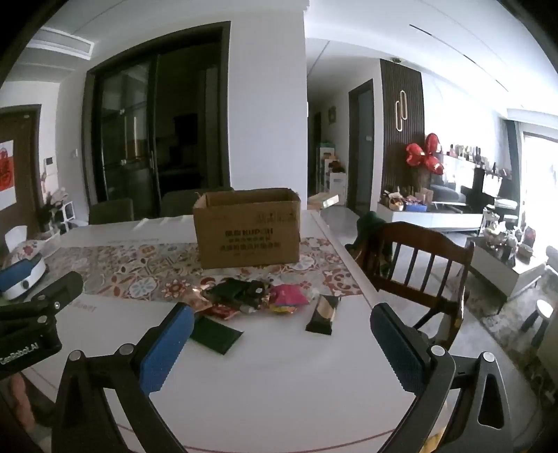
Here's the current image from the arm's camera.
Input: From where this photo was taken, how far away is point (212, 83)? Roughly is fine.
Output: Approximately 1.39 m
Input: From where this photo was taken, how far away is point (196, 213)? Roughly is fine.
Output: Approximately 0.43 m
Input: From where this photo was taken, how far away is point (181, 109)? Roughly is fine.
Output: Approximately 1.47 m
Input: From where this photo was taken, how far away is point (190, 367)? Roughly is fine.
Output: Approximately 0.24 m
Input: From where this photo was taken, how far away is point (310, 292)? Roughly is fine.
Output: Approximately 0.39 m
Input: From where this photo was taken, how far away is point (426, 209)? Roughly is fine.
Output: Approximately 2.24 m
